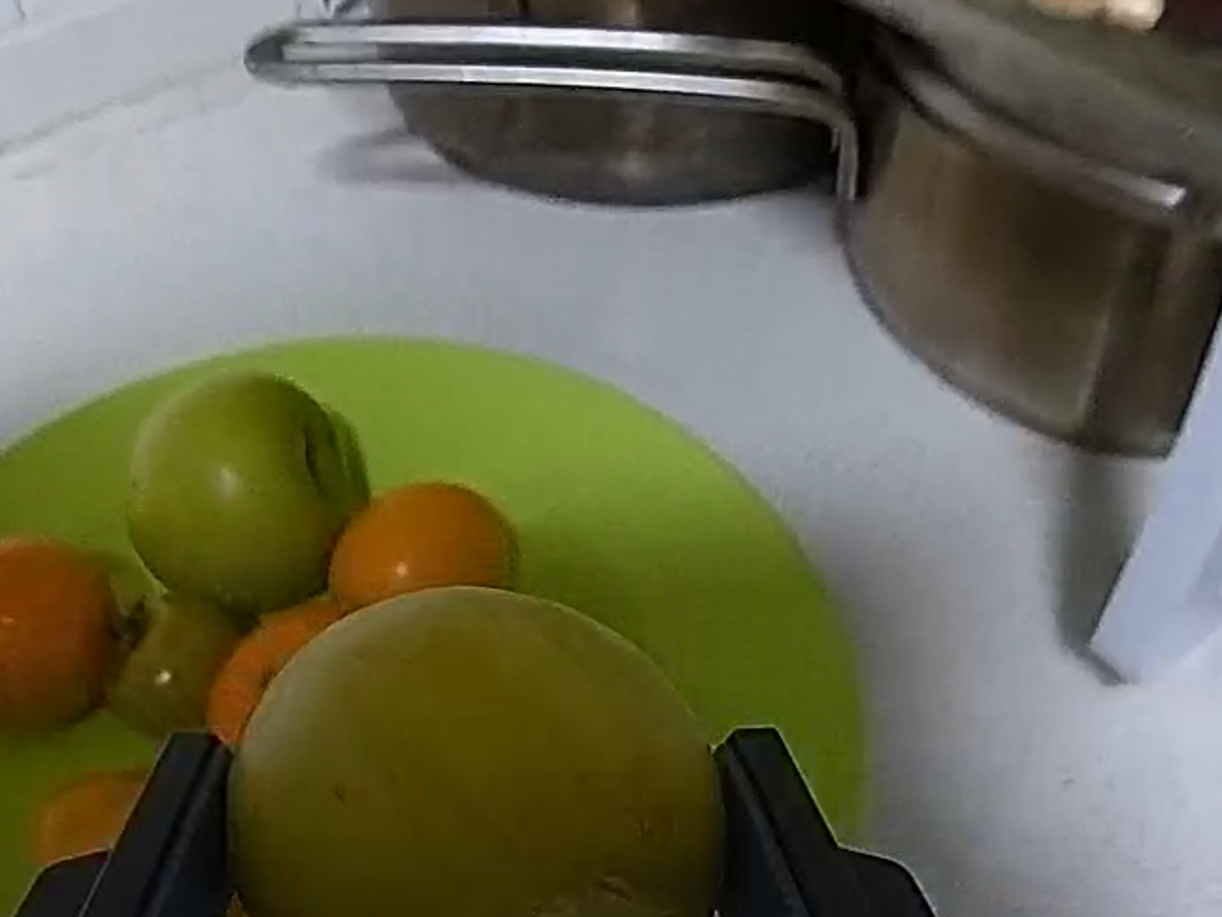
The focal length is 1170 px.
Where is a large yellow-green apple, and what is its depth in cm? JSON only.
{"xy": [476, 825], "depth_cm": 9.8}
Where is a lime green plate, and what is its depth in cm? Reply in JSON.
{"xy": [702, 504], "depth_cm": 24.4}
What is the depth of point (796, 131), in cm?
34.3
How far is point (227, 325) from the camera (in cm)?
34.1
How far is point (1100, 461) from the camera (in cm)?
26.7
